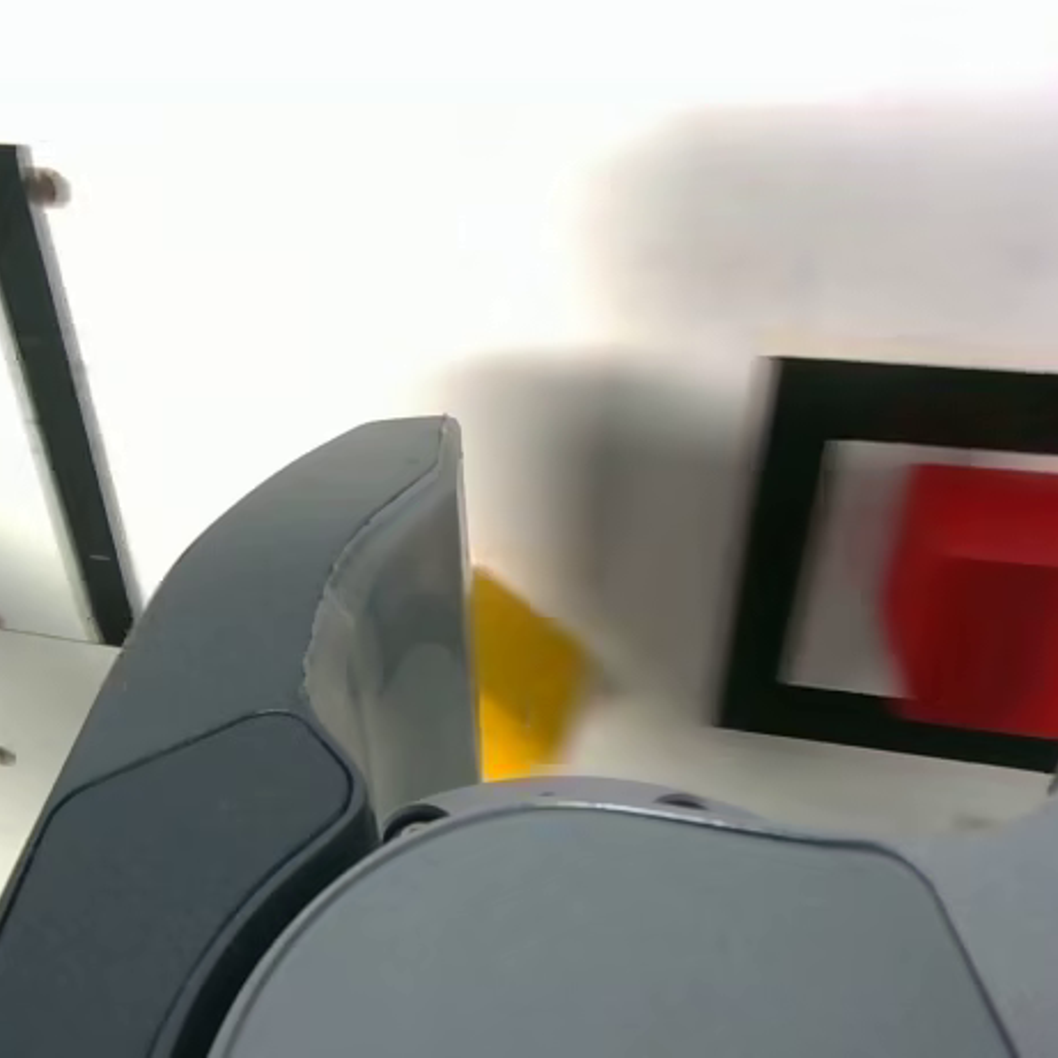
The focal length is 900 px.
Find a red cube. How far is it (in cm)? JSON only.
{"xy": [1015, 577], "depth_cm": 16.4}
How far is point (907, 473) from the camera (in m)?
0.197
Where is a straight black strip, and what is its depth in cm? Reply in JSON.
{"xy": [14, 237], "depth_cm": 22.1}
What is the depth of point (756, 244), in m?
0.181
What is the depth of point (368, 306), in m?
0.208
